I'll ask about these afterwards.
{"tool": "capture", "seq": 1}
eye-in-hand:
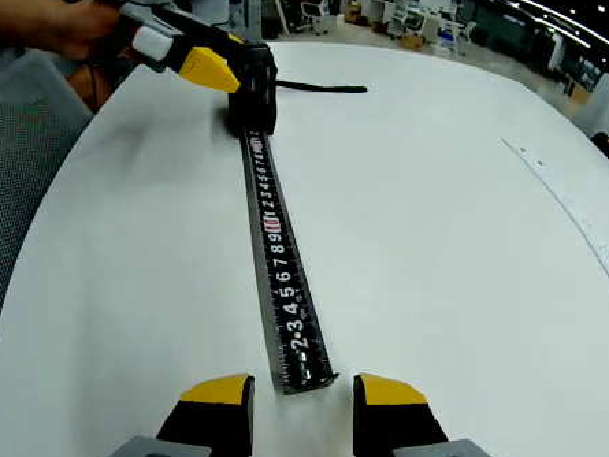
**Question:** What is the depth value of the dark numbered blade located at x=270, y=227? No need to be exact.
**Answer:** Approximately 18 cm

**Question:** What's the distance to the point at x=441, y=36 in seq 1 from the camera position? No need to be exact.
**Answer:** Approximately 359 cm

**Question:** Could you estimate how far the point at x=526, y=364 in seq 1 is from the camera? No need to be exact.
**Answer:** Approximately 14 cm

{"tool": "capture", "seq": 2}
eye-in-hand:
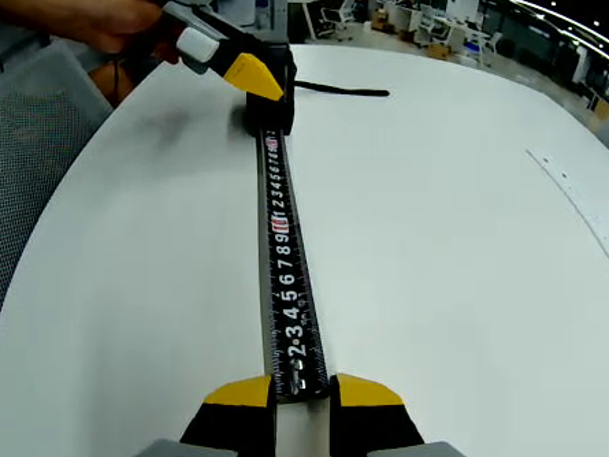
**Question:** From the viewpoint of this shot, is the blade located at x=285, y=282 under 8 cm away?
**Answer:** Nope

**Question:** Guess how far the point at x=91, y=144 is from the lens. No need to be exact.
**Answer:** Approximately 27 cm

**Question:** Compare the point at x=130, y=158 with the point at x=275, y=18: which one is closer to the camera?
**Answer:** The point at x=130, y=158

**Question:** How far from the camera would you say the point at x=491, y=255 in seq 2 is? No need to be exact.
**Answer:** Approximately 18 cm

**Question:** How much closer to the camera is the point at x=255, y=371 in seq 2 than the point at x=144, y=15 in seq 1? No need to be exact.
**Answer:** 3 cm

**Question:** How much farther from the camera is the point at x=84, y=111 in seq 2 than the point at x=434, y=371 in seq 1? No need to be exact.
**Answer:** 16 cm

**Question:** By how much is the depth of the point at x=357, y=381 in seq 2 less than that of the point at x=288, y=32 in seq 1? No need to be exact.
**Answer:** 328 cm

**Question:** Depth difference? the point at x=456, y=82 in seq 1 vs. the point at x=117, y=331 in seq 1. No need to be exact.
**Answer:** Approximately 37 cm

